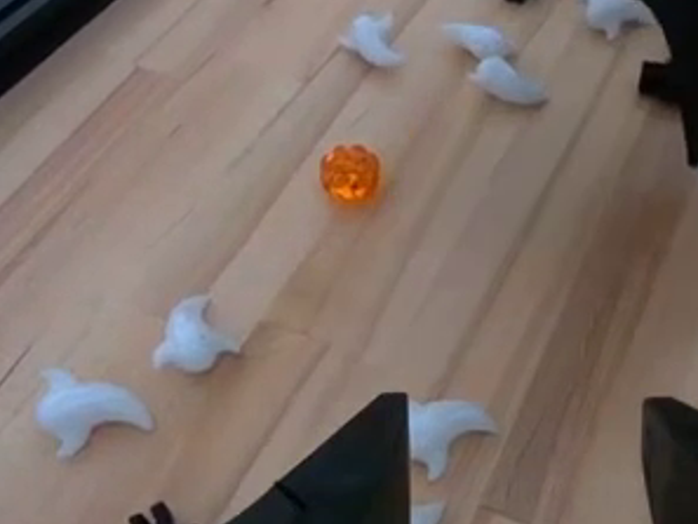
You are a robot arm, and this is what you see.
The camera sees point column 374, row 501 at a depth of seven centimetres.
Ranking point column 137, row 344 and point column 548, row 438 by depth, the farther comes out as point column 137, row 344.
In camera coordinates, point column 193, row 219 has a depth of twenty-nine centimetres.
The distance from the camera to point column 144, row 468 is twenty-four centimetres.
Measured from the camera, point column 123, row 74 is thirty-five centimetres away.
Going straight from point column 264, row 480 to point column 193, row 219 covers eleven centimetres.
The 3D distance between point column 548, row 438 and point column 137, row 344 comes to fourteen centimetres.
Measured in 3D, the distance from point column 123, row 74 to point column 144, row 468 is eighteen centimetres.
